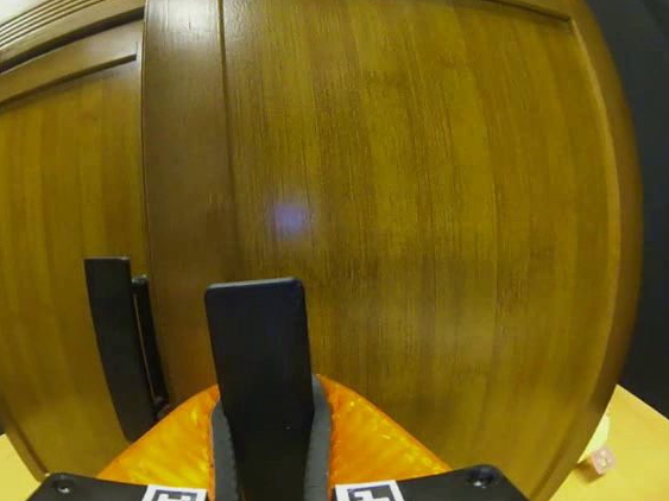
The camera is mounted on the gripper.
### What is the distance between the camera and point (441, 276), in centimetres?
Estimated at 16.2 centimetres.

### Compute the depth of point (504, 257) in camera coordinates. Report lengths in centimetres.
I'd say 16.7 centimetres.

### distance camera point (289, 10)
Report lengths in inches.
About 5.3 inches from the camera.

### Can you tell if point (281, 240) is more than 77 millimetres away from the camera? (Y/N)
Y

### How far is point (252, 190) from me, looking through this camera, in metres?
Roughly 0.145 metres.

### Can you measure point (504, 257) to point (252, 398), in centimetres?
Looks like 12.9 centimetres.

